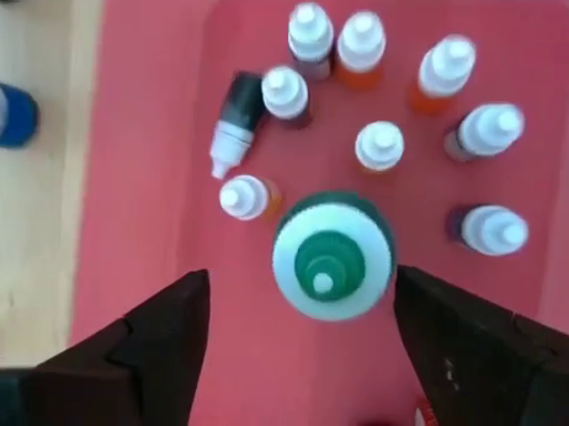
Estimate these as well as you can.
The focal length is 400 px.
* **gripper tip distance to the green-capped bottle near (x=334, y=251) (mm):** 28
